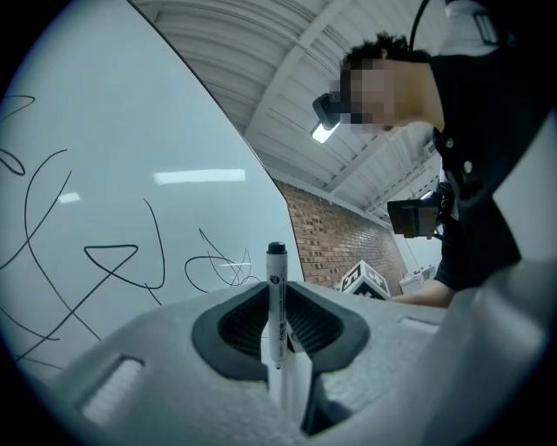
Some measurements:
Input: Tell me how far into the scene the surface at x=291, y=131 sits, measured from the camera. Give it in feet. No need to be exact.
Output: 5
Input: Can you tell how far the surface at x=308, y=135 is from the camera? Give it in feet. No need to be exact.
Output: 6
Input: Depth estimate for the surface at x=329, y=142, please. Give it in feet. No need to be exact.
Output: 6
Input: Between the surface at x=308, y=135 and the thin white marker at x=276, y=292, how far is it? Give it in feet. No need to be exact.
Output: 7
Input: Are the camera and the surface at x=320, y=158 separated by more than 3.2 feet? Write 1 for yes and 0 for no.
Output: 1
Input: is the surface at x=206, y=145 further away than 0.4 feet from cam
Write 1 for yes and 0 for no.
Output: 1
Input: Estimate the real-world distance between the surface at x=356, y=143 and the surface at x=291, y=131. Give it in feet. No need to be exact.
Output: 4
